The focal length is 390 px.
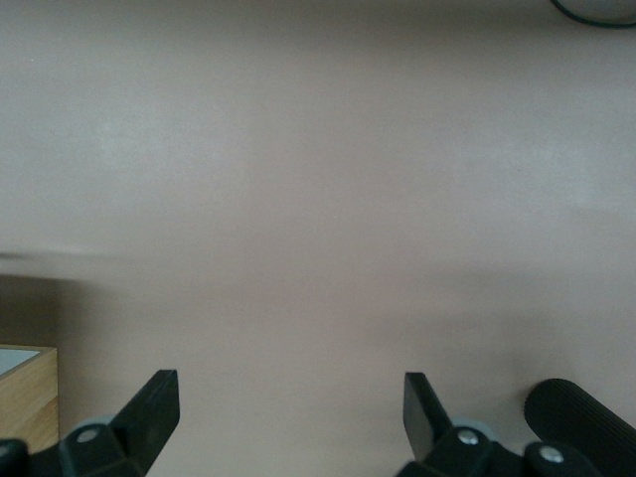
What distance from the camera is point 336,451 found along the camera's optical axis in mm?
591

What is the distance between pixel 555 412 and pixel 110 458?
59.5cm

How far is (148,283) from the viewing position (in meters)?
0.555

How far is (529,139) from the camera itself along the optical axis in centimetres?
53.6

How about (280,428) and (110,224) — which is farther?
(280,428)

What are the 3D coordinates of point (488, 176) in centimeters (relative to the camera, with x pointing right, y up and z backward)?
(23.8, 9.0, -54.2)

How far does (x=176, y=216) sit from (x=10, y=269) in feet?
0.838

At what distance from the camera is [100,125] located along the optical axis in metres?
0.527

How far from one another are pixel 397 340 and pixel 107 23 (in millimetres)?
596

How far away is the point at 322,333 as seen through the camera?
568mm

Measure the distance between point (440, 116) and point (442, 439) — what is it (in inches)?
19.67

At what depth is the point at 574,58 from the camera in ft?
1.714

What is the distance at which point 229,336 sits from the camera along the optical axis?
56.6 centimetres

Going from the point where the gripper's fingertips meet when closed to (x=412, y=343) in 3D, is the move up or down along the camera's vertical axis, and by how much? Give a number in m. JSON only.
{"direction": "down", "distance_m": 0.094}

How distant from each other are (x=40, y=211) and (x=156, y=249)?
17.2 centimetres

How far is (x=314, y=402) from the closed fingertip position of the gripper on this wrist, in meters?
0.457

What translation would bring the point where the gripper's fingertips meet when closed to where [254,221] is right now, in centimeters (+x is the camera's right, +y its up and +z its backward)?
(-8.2, 8.7, -38.2)

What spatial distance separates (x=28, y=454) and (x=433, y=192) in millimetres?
516

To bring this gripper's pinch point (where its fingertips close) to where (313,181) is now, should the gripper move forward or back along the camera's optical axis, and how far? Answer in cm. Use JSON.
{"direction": "forward", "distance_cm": 37.6}

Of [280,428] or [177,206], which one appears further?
[280,428]

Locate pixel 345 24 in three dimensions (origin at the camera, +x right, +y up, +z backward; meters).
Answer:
(0.033, 0.290, -0.514)

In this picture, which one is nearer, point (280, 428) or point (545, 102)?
point (545, 102)

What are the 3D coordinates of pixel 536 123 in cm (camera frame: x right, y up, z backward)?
(30.2, 16.3, -53.4)

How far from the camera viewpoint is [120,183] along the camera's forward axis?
53.7 centimetres

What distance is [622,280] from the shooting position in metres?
0.564
